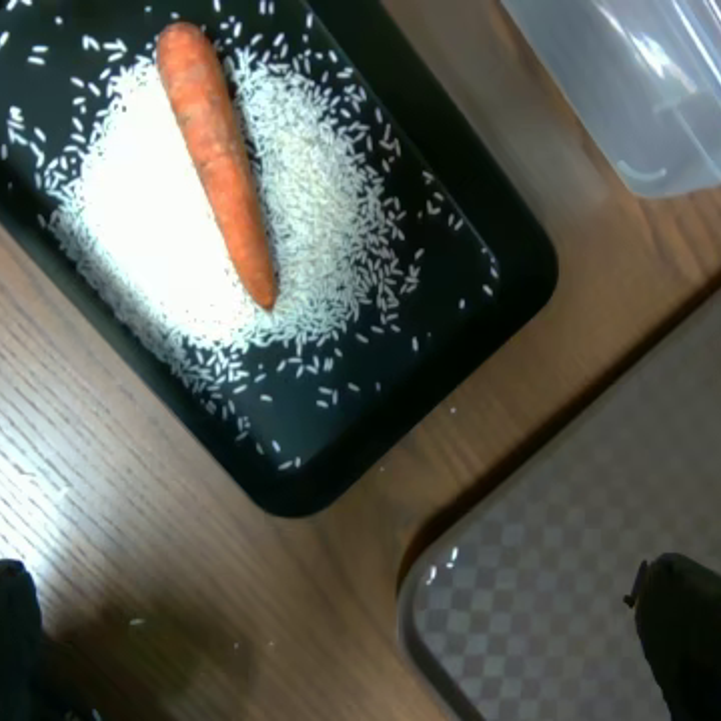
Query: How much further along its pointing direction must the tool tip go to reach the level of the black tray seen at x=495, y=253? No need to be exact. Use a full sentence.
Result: Looking down the gripper's axis, the fingertips are behind the black tray seen at x=495, y=253 by 10 inches.
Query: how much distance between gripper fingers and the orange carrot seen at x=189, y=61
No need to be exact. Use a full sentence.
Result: From the end effector fingertips to the orange carrot seen at x=189, y=61 it is 10 inches.
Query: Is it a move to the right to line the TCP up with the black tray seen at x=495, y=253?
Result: yes
